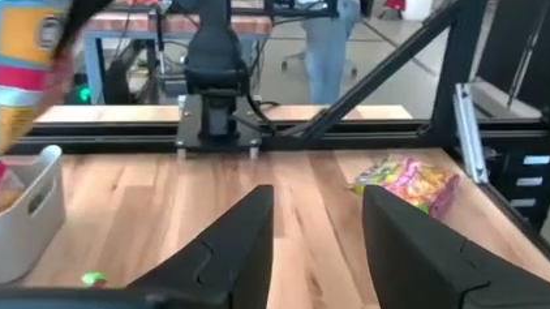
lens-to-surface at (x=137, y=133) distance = 2 feet
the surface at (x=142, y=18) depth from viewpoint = 5 feet
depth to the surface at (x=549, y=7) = 9 feet
